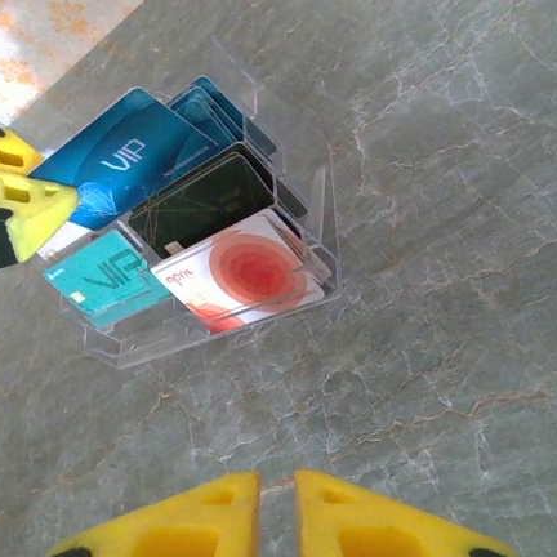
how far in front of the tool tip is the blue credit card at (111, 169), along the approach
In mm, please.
about 166 mm
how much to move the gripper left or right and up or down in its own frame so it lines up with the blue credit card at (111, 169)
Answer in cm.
left: 7.7 cm / up: 2.8 cm
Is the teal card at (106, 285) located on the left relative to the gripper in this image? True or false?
true
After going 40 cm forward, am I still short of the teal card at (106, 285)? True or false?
false
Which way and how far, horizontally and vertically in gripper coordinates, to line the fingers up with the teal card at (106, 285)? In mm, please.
left: 113 mm / down: 61 mm
